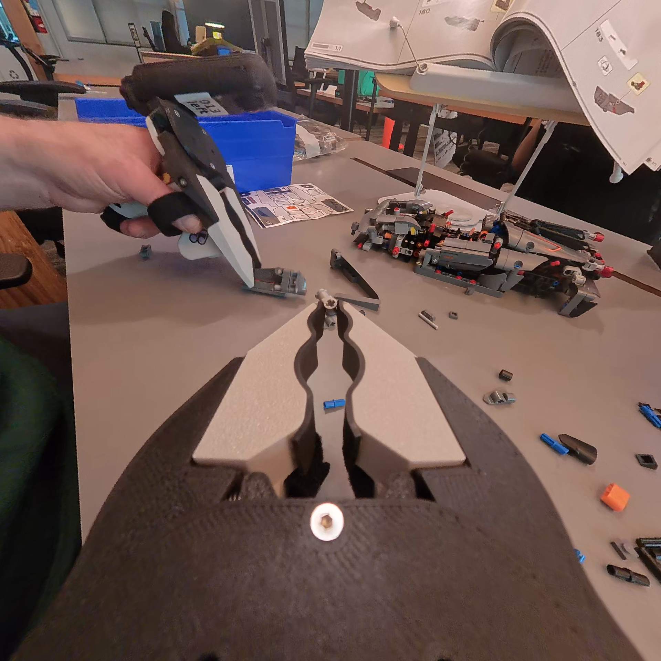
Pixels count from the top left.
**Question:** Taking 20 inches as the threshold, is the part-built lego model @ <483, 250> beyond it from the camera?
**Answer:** no

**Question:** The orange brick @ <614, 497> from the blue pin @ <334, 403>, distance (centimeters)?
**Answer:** approx. 17.6 centimeters

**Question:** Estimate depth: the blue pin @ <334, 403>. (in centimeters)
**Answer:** approx. 19.9 centimeters

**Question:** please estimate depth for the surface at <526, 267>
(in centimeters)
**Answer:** approx. 28.7 centimeters

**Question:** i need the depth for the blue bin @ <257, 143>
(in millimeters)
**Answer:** approx. 440 millimeters

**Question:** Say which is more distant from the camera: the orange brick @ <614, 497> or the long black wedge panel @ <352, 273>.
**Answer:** the long black wedge panel

